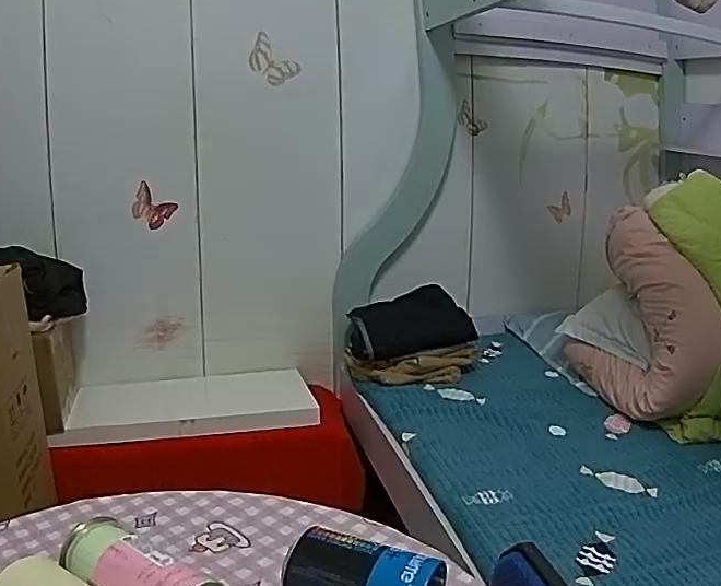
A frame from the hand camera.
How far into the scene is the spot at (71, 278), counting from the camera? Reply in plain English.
Roughly 5.2 ft from the viewpoint.
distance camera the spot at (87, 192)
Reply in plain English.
Around 5.5 ft.
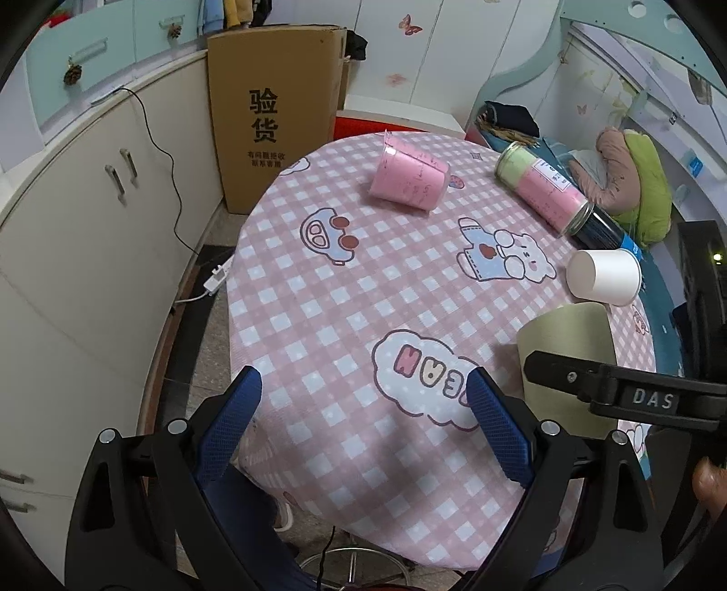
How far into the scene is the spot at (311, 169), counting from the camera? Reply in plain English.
Roughly 1.0 ft from the viewpoint.
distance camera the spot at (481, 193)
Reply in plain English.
Around 1.1 ft.
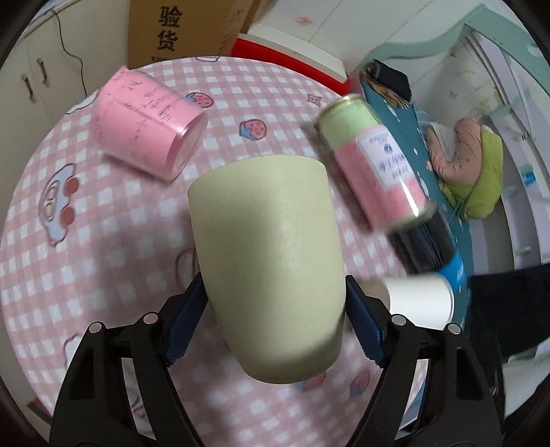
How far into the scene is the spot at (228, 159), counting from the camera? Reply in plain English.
Roughly 0.6 ft from the viewpoint.
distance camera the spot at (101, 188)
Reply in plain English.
Around 0.4 ft.
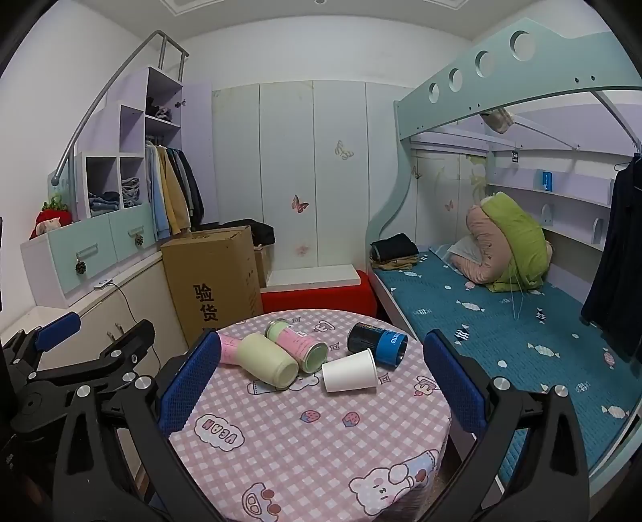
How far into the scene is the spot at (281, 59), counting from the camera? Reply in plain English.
Roughly 4.6 ft from the viewpoint.
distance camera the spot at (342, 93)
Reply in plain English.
Around 5.0 ft.
